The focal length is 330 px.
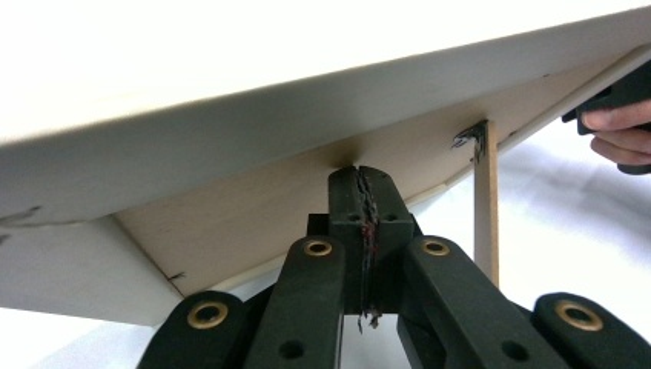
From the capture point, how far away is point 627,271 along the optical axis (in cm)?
25.3

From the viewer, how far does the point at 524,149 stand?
0.347 m

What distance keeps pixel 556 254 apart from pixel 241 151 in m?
0.287

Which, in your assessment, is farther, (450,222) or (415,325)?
(450,222)

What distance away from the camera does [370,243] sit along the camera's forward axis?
80mm

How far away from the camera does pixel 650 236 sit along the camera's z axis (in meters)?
0.281

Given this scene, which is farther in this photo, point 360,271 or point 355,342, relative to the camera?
point 355,342

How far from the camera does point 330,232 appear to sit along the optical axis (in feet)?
0.270

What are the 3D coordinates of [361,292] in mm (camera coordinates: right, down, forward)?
(9, 27, 84)

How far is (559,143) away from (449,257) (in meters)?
0.377

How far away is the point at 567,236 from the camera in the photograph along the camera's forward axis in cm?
27.2

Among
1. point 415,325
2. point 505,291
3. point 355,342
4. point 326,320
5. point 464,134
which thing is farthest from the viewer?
point 505,291

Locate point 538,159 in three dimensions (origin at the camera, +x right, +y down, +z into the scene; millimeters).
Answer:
(220, -25, 339)

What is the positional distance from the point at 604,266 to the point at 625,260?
0.023 metres

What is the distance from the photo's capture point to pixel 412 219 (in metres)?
0.079

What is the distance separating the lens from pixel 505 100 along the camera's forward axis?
151 mm

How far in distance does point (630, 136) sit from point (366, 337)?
225 mm
